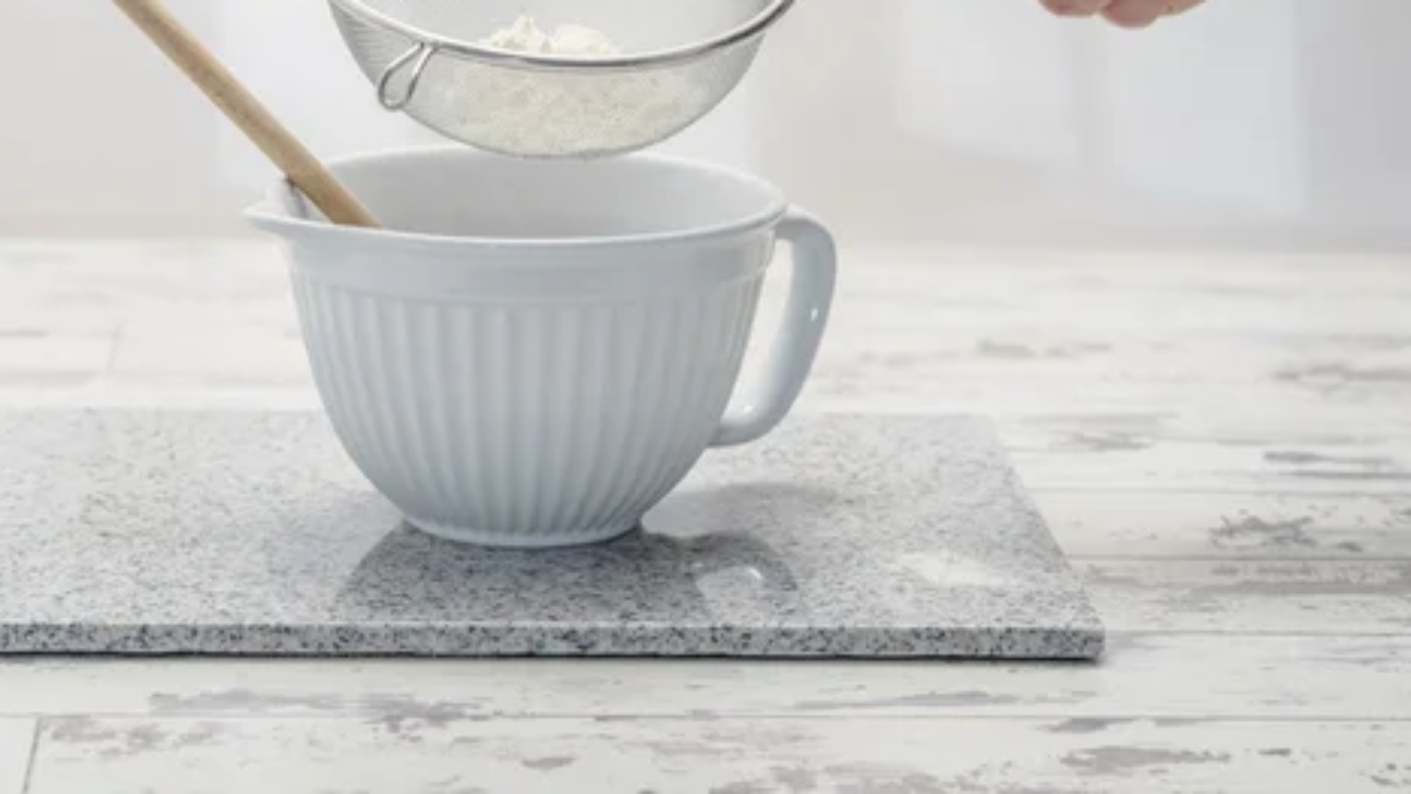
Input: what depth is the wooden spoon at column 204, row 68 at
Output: 142 cm
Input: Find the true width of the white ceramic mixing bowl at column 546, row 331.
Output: 18 cm
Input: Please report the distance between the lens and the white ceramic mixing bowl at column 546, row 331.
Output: 136 cm
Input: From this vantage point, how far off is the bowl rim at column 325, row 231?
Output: 137 cm
